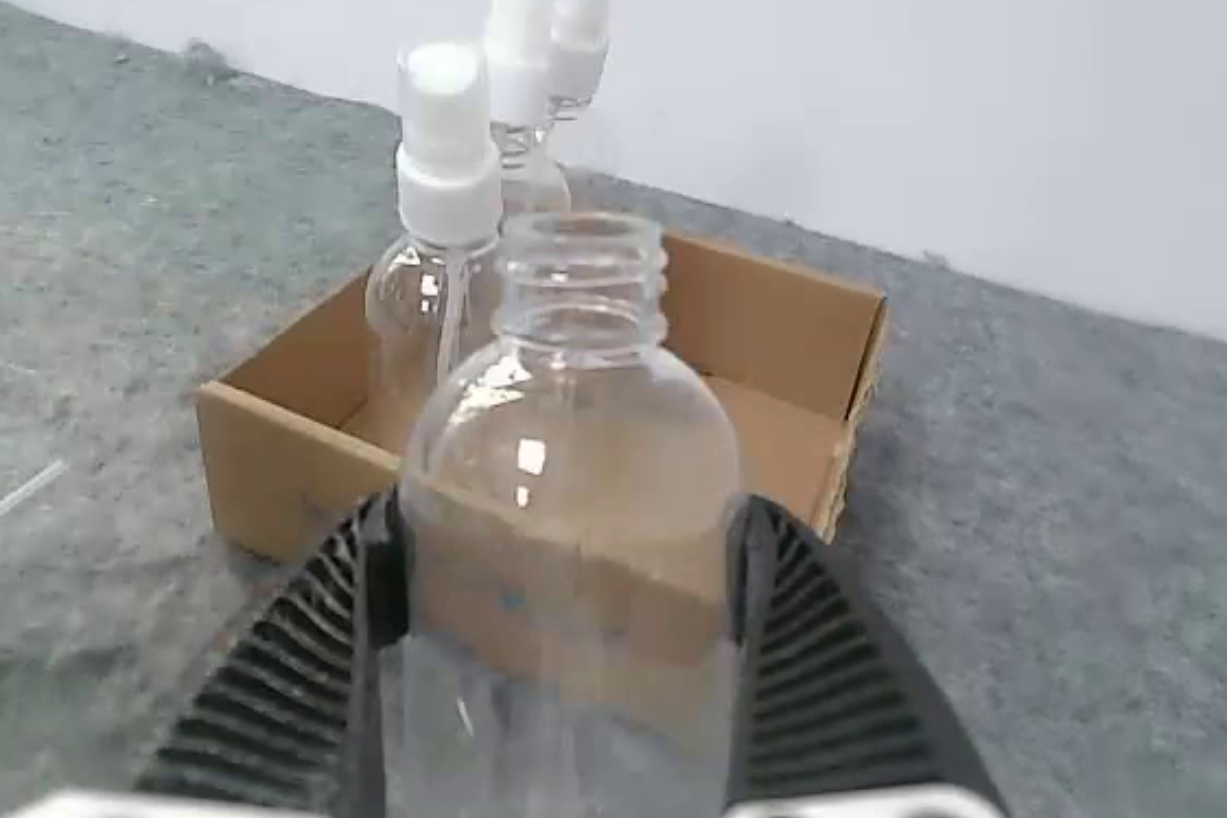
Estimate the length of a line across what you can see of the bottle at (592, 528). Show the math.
True span ≈ 3.8 cm
Edge pixels: (407, 528), (725, 528)
Apparent span = 725 - 407 = 318 px
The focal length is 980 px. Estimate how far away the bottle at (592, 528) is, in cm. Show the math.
Distance = focal length * true span / apparent span = 980 * 3.8 / 318 = 11.7 cm
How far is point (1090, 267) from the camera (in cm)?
43.7
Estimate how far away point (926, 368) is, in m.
0.389
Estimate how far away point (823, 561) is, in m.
0.108
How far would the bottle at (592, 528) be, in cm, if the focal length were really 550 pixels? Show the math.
Distance = focal length * true span / apparent span = 550 * 3.8 / 318 = 6.6 cm
